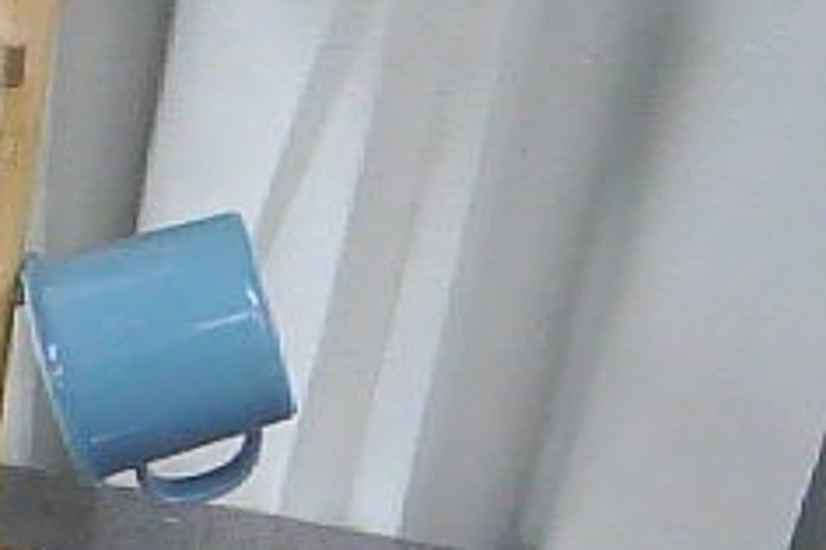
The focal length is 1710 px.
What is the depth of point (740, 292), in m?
0.635
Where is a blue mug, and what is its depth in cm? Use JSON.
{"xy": [152, 327], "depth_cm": 49.1}
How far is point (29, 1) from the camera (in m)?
0.462
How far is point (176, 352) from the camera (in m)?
0.492
